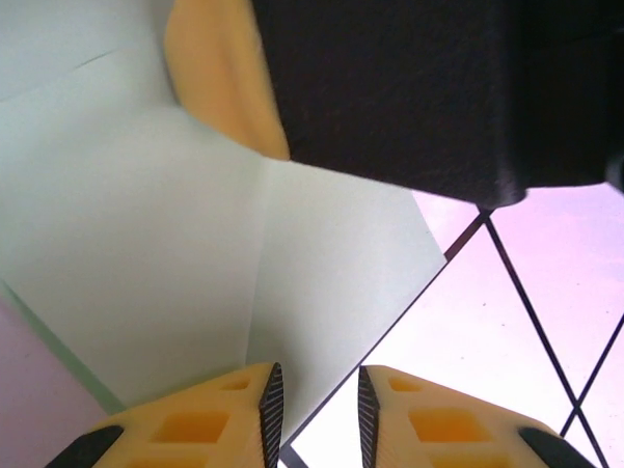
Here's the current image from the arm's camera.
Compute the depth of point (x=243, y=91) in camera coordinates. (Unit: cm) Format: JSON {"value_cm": 6.3}
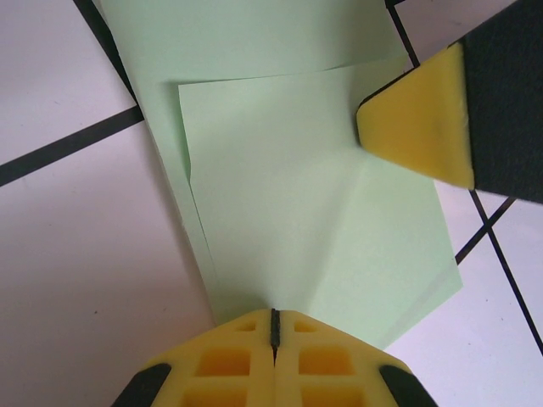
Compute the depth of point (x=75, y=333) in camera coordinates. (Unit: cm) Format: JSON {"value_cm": 7.5}
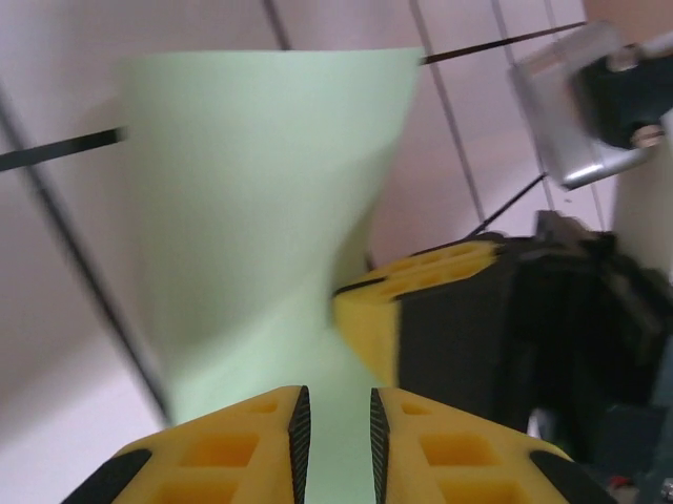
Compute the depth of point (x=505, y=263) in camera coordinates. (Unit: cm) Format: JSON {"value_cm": 12.7}
